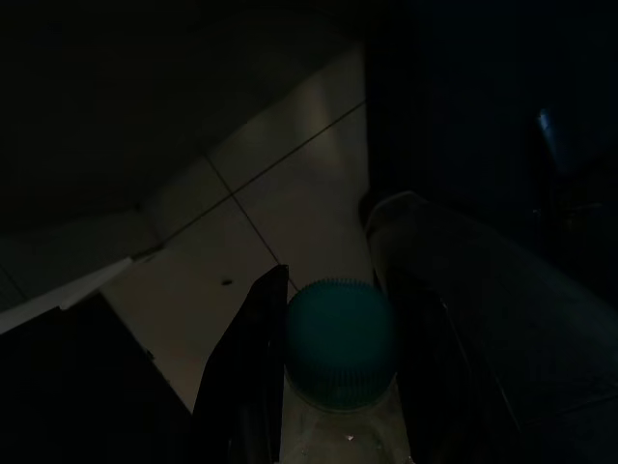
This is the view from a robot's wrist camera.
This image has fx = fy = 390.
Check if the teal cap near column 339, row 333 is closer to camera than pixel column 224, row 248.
yes
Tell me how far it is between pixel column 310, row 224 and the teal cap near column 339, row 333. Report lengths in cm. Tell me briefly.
About 52.3 centimetres apart.
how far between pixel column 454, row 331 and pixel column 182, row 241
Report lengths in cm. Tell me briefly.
roughly 60.0 centimetres
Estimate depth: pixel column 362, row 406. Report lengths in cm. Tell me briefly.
I'd estimate 8.7 centimetres.
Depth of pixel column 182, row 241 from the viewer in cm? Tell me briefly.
Roughly 62.9 centimetres from the viewpoint.
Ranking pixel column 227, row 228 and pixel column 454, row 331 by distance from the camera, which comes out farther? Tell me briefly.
Probably pixel column 227, row 228.
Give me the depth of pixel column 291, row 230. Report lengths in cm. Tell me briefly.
I'd estimate 61.3 centimetres.
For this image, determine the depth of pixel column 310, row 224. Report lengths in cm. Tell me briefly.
Roughly 60.9 centimetres.
